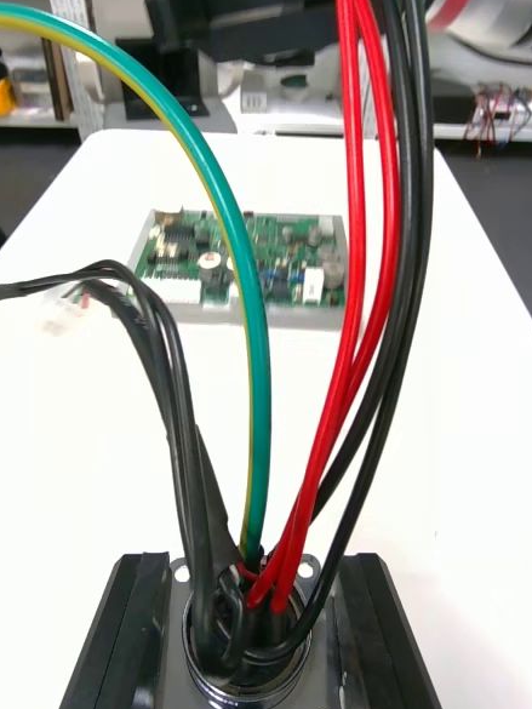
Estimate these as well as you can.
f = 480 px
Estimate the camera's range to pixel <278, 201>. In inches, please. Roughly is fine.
32
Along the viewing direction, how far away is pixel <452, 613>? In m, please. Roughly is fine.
0.36
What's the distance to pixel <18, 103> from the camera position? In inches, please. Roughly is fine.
97
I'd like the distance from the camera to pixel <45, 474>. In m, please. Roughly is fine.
0.43
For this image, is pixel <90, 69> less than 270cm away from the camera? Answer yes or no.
Yes.
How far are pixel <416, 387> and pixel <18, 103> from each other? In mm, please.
2785
